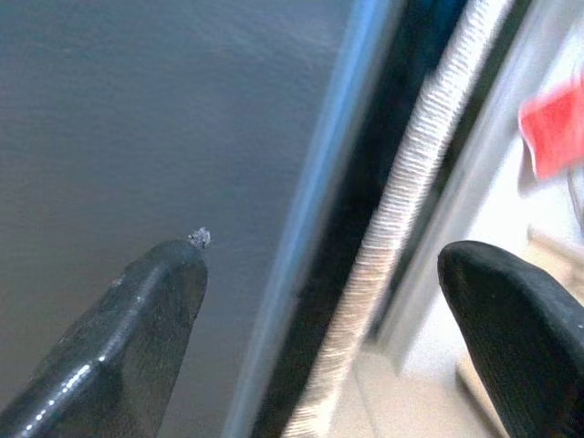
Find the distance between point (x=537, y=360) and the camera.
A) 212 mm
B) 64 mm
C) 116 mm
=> B) 64 mm
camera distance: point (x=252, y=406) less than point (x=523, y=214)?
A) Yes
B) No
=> A) Yes
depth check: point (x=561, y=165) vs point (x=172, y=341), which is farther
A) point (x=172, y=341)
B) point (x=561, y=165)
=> B) point (x=561, y=165)
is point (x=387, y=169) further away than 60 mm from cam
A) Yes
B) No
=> A) Yes
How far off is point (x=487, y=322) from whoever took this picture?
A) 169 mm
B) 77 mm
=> B) 77 mm
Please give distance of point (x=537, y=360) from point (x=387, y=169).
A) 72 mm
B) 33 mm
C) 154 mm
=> A) 72 mm
